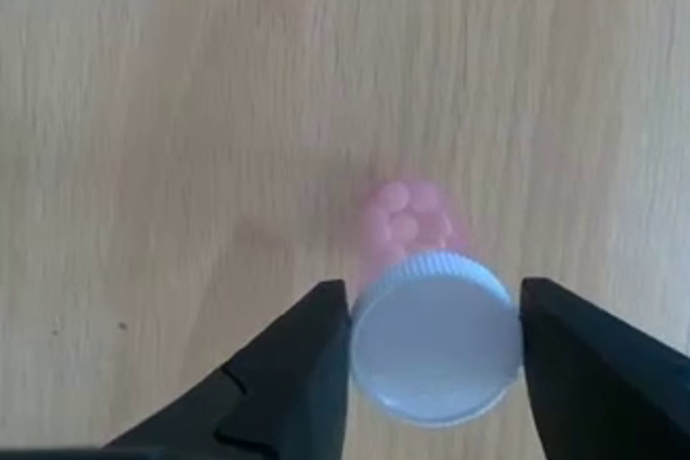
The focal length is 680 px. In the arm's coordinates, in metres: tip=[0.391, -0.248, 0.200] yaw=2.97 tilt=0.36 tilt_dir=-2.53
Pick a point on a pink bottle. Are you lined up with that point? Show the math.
Pink bottle: pixel (417, 326)
Where the gripper would land: (445, 305)
Gap right in the image ≈ -0.007 m
Gap up in the image ≈ 0.000 m
Image right, in the arm's axes = (cos(yaw), sin(yaw)) = (cos(2.97), sin(2.97)) = (-0.985, 0.171)
Image up, in the arm's axes = (-sin(yaw), cos(yaw)) = (-0.171, -0.985)
Move = gap right * image right + gap up * image up = -0.007 * (-0.985, 0.171) + 0.000 * (-0.171, -0.985) = (0.007, -0.001) m
Goal = tip + move = (0.391, -0.248) + (0.007, -0.001) = (0.398, -0.249) m
Distance to move = sqrt(0.007^2 + (-0.001)^2) = 0.007 m
Lined up (within 0.02 m)? 0.007 < 0.02, so yes
